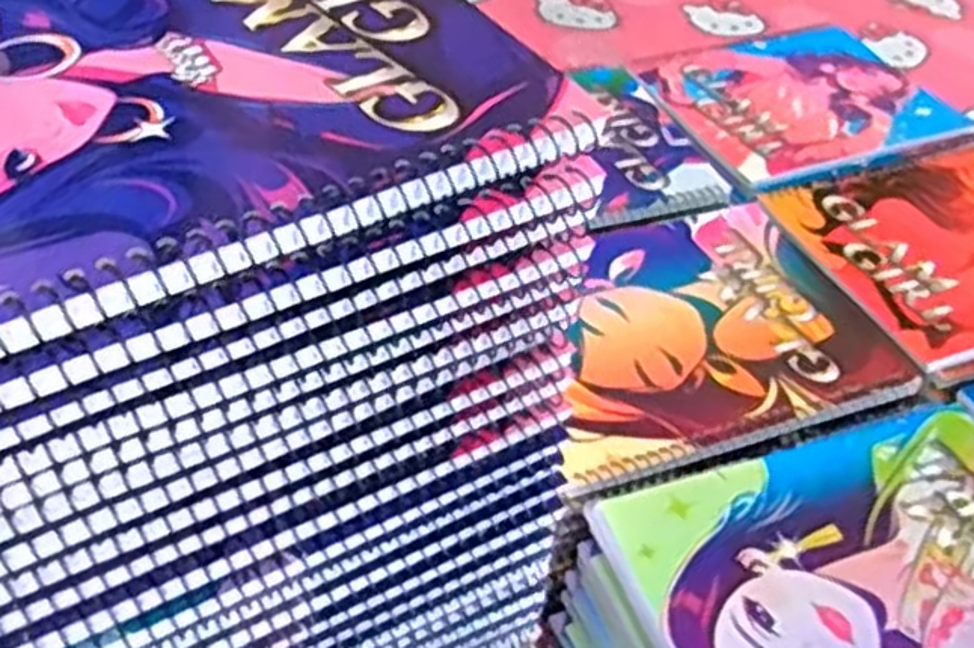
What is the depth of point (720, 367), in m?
0.53
